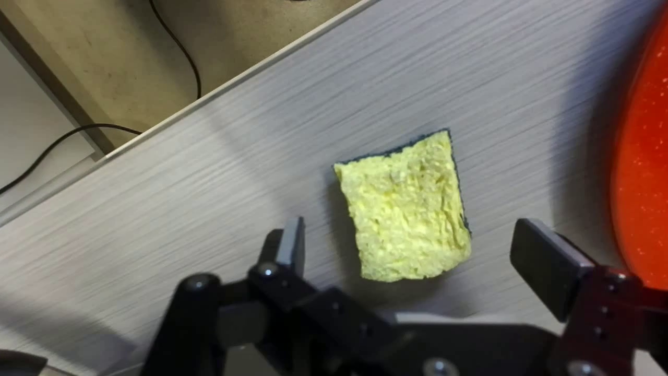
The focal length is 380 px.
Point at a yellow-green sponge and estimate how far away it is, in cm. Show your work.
Position in the image: (404, 208)
Edges: (391, 152), (424, 278)
Apparent size = sqrt((424 - 391)^2 + (278 - 152)^2) = 130 px
Real size: about 6.3 cm
Depth = focal length * real size / apparent size = 380 * 6.3 / 130 = 18.4 cm
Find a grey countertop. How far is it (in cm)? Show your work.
Position in the image: (225, 173)
Edges: (28, 210), (599, 153)
Apparent size = sqrt((599 - 28)^2 + (210 - 153)^2) = 574 px
Real size: about 28.1 cm
Depth = focal length * real size / apparent size = 380 * 28.1 / 574 = 18.6 cm
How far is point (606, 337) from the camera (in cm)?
8.4
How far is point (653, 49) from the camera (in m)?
0.14
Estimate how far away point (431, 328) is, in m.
0.10
